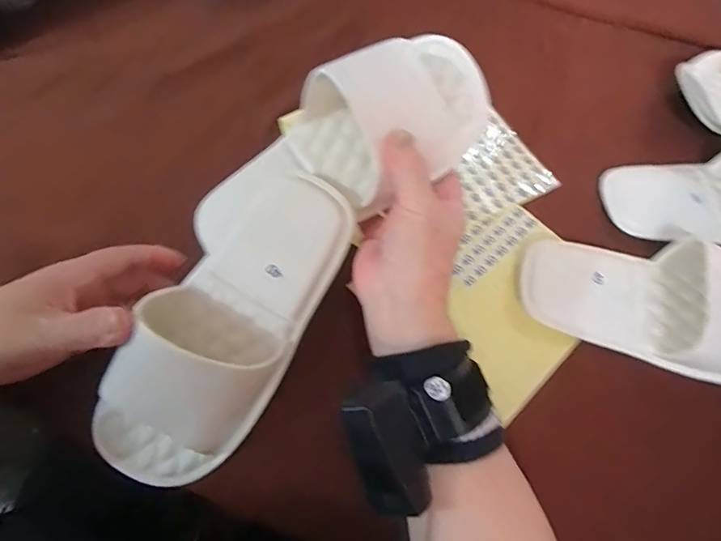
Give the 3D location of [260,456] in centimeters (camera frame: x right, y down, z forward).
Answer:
(-7.0, 13.1, 31.8)

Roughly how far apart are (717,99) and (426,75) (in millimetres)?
312

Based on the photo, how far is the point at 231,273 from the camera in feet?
1.03

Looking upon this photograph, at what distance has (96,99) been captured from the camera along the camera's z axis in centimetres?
44.5

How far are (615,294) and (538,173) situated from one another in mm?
134

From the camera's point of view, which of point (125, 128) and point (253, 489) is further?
point (125, 128)

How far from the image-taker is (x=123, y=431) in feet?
1.02

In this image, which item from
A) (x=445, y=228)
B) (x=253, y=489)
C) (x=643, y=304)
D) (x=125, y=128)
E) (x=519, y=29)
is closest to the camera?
(x=445, y=228)

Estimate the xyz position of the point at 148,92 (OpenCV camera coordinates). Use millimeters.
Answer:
(-213, -178, 453)

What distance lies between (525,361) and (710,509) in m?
0.15

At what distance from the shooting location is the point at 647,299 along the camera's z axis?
36.3 centimetres

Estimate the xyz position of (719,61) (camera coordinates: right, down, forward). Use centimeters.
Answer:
(35.0, -20.3, 44.0)

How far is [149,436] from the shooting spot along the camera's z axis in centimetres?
31.0

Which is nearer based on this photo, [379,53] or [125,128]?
[379,53]

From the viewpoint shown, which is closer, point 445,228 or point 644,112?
point 445,228

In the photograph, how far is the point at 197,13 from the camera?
507 millimetres

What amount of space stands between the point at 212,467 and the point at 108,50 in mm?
437

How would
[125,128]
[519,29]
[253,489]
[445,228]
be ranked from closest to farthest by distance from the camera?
[445,228]
[253,489]
[125,128]
[519,29]

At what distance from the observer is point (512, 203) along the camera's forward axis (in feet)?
1.34

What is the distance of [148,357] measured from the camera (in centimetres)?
27.7

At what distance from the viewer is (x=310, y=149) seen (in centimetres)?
33.1

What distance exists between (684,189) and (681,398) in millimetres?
194

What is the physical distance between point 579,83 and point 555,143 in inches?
3.59
